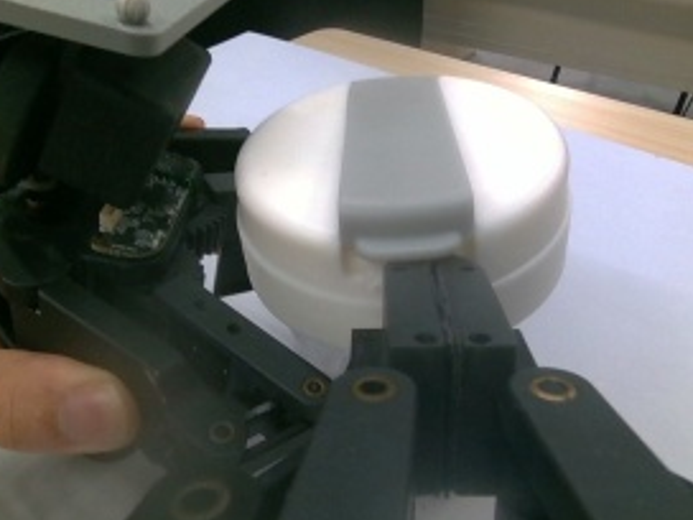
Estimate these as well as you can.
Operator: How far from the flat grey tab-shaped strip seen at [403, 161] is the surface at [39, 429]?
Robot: About 8.9 cm.
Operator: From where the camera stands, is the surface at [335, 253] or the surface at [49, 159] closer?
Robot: The surface at [335, 253].
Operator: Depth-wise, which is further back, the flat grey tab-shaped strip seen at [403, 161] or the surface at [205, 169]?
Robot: The surface at [205, 169].
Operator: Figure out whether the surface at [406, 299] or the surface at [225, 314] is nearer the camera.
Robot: The surface at [406, 299].
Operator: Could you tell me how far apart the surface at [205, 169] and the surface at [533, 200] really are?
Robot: About 11.5 cm.
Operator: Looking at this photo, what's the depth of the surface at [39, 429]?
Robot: About 11.2 cm.
